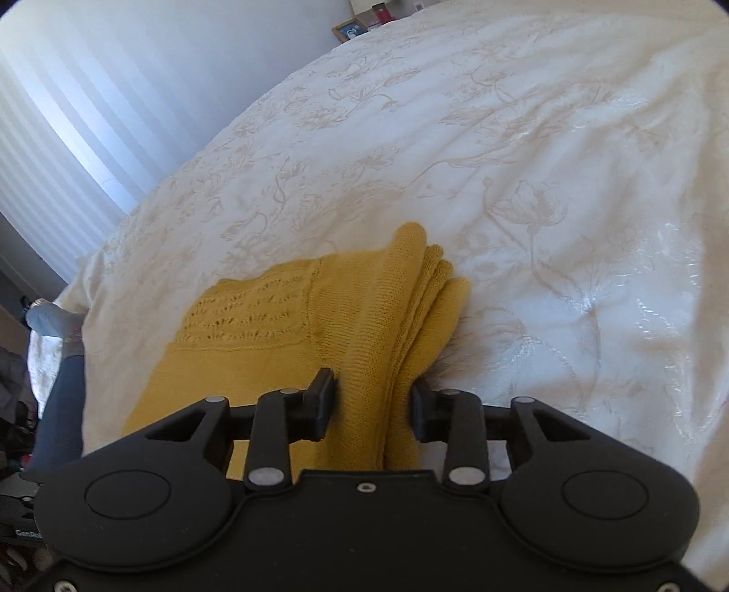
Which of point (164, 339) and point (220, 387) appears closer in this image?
point (220, 387)

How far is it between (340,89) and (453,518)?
646 mm

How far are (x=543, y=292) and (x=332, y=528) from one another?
0.155 metres

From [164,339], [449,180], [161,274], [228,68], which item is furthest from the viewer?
[228,68]

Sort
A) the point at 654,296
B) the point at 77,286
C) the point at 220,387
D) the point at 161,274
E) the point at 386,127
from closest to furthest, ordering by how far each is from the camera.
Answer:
the point at 654,296, the point at 220,387, the point at 386,127, the point at 161,274, the point at 77,286

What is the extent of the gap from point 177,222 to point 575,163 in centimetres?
58.5

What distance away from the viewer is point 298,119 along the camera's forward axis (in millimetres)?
528

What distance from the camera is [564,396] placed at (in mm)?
127

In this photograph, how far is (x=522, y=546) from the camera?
0.124 ft

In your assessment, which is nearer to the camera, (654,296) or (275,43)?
(654,296)

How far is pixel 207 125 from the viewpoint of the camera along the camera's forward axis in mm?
1259

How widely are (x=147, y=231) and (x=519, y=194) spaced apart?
68.1 centimetres

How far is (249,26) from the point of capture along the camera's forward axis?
3.726 feet

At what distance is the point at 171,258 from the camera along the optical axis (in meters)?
0.435

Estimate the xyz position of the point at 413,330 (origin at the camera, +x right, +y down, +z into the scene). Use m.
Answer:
(0.017, 0.011, 0.129)

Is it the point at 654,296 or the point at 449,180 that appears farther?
the point at 449,180

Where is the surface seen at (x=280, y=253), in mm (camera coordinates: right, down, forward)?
(-80, -43, 298)

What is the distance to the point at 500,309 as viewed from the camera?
0.544 ft

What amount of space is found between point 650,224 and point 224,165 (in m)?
0.640

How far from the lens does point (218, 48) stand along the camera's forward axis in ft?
3.656

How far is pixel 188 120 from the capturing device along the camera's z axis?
1.197 m

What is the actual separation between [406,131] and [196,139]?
1337 mm

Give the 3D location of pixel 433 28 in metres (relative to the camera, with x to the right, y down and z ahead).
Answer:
(0.150, -0.640, 0.599)
